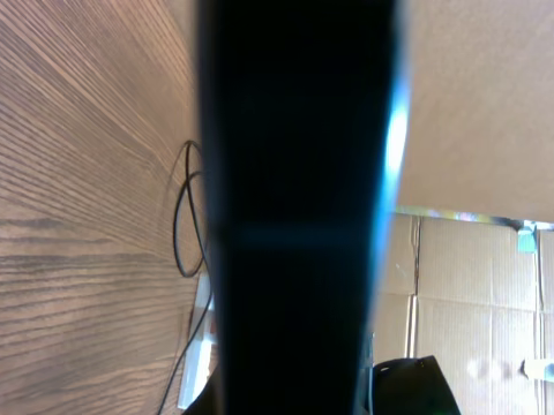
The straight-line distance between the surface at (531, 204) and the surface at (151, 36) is 85 centimeters.
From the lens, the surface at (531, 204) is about 82 centimeters away.
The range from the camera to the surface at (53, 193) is 26 centimeters.
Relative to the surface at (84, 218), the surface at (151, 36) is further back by 7 centimeters.
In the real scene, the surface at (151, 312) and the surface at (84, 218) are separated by 18 centimeters, point to point.
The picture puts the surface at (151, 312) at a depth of 44 centimeters.
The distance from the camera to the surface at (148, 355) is 44 centimeters.
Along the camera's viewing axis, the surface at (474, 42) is 41 centimeters out.
